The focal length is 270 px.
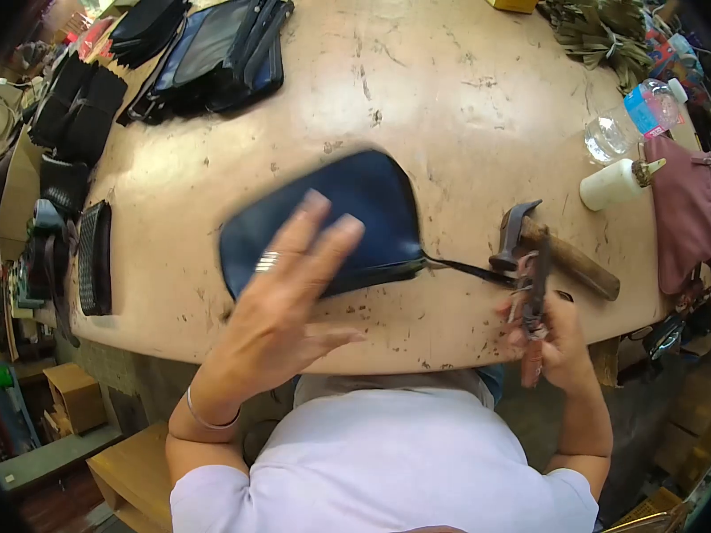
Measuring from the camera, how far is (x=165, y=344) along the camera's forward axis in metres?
0.303

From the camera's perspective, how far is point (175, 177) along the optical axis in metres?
0.313

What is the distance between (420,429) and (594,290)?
273 millimetres

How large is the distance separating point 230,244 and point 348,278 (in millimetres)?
146

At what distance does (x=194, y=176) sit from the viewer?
0.310 m

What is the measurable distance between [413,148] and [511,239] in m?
0.147

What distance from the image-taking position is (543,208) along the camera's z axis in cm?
26.6

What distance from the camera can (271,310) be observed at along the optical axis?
0.158 m

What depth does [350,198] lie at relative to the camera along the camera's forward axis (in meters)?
0.222

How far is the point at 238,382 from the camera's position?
0.537 feet

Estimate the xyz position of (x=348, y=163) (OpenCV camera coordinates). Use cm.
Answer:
(-0.6, -8.7, 22.0)

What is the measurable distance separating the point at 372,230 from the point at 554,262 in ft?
0.706

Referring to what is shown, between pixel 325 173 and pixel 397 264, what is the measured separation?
0.328 feet

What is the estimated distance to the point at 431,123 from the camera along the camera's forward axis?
0.282 meters

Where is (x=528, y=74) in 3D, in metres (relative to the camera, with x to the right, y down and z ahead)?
(0.252, -0.284, 0.265)

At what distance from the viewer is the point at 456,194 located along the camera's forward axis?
0.912 ft

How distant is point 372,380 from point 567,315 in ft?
0.766

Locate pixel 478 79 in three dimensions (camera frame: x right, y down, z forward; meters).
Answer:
(0.164, -0.253, 0.276)
